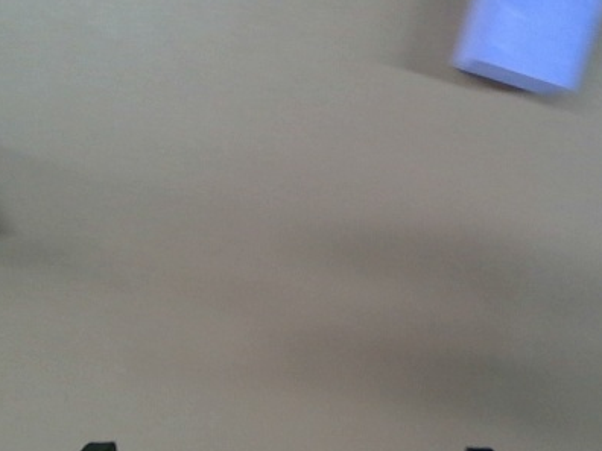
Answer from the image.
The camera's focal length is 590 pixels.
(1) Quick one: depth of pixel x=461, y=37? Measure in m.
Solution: 0.380 metres
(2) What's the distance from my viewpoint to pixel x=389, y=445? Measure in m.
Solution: 0.433 metres
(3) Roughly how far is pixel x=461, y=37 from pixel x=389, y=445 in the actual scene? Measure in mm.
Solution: 295 millimetres
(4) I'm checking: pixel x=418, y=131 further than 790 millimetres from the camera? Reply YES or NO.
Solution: NO
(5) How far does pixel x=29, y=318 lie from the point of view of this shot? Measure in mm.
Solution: 434 millimetres
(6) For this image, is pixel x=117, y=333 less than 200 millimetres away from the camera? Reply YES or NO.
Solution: NO
